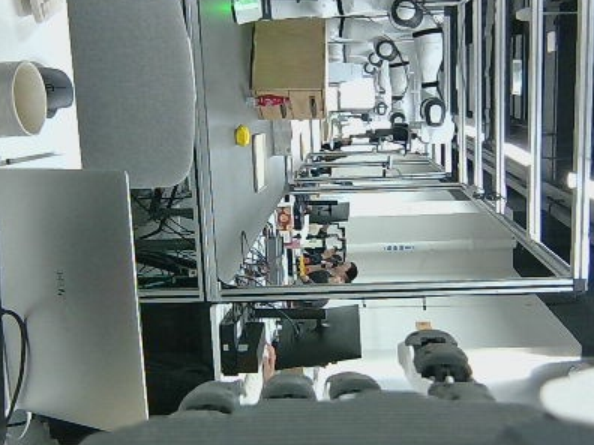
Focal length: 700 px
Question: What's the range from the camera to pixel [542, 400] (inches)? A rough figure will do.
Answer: The depth is 5 inches.

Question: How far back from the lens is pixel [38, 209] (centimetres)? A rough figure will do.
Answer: It's roughly 87 centimetres from the lens.

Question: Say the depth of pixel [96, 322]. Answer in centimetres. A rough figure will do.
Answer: Pixel [96, 322] sits about 87 centimetres away.

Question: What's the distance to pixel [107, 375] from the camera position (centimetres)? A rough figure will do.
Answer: The camera is 89 centimetres from pixel [107, 375].

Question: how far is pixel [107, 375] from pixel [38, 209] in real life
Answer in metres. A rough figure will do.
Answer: I'd say 0.23 metres.

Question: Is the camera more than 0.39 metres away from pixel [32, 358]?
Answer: yes

